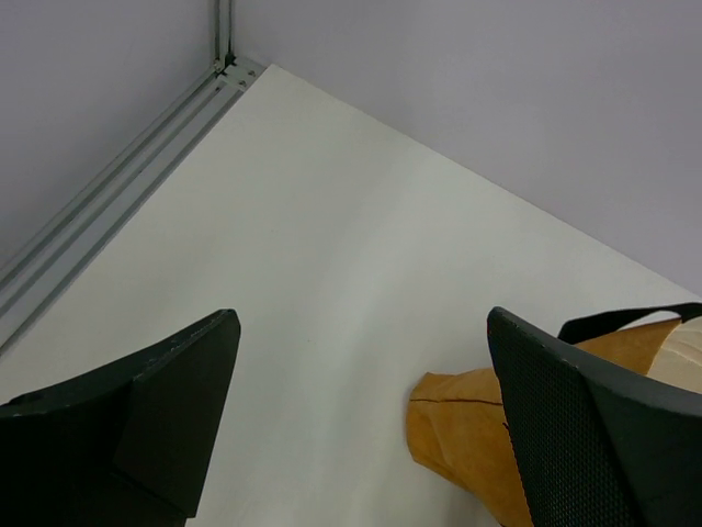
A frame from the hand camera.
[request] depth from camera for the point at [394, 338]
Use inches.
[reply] About 22.0 in.
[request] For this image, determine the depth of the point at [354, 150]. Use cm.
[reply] About 68.1 cm.
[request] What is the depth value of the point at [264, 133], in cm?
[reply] About 65.0 cm.
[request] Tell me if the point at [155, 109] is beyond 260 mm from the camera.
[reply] Yes.
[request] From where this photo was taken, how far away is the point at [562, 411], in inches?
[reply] About 3.7 in.
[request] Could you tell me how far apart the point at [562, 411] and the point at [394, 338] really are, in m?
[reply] About 0.469 m.
